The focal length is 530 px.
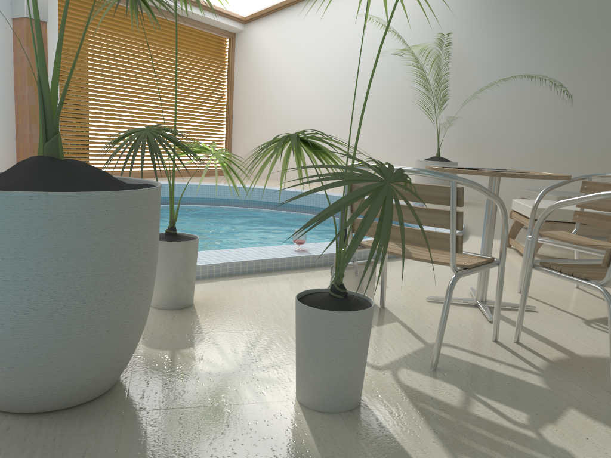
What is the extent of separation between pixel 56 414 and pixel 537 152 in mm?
8436

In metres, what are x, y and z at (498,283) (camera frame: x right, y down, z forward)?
(0.82, 0.23, 2.24)

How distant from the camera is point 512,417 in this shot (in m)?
1.63

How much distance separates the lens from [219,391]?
1.69 m

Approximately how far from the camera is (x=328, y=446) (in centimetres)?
142

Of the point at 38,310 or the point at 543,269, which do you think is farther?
the point at 543,269

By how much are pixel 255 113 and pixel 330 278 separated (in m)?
8.49

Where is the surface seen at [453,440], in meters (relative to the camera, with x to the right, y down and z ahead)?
(0.41, 0.59, 1.49)

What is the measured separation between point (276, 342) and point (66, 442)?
0.92m

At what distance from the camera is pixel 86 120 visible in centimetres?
866

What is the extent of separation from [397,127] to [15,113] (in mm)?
6105

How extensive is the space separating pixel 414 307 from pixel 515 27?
288 inches

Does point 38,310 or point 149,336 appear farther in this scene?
point 149,336

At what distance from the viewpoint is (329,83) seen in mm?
10206

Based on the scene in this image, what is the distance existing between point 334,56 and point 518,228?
21.4ft

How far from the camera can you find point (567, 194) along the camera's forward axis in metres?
5.40

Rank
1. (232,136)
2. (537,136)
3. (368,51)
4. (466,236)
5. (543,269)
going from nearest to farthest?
1. (543,269)
2. (466,236)
3. (537,136)
4. (368,51)
5. (232,136)

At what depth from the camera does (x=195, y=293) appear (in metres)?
2.73

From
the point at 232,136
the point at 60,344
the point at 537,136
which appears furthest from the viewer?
the point at 232,136

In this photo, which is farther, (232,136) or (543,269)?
(232,136)

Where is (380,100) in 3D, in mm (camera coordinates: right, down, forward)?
(1386, -2361, 9716)

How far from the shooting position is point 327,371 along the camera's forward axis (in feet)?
5.14

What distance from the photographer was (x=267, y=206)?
8.31 meters
